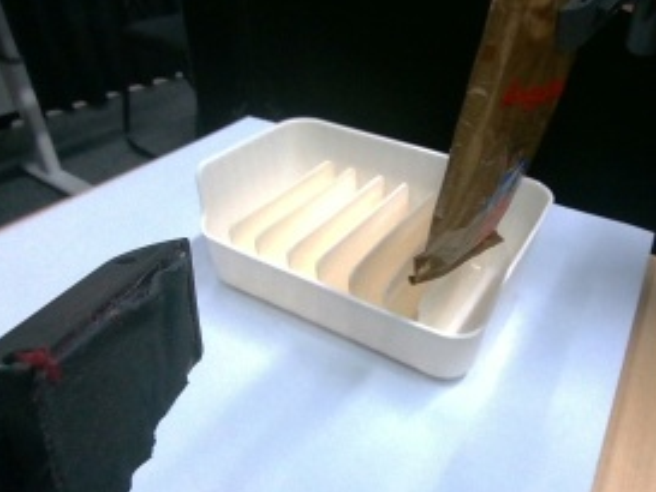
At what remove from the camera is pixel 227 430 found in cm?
31.1

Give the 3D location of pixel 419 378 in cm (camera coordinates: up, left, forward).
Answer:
(-8.7, -6.0, 33.7)

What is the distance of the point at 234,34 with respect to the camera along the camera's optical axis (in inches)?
56.38

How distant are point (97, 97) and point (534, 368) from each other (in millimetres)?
2339

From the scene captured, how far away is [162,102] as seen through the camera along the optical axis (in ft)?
7.642

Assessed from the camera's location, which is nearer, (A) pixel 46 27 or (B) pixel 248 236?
(B) pixel 248 236

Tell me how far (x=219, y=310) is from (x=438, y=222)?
0.211m

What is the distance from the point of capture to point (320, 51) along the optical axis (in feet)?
3.876

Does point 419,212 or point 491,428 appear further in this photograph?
point 419,212

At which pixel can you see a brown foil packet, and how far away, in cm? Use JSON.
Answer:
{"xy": [505, 102], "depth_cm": 22.0}

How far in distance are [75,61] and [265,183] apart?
2087 millimetres

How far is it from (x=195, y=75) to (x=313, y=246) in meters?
1.282

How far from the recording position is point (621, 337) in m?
0.360

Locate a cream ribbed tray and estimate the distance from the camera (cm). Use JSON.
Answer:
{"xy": [251, 174], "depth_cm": 42.7}

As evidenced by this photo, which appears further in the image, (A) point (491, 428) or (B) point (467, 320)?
(B) point (467, 320)

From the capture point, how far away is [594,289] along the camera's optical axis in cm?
40.6

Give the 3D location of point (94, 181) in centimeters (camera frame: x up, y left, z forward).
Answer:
(20.9, 74.0, 177.7)

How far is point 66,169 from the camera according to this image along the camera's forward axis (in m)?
1.846

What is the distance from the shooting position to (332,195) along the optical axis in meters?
0.417
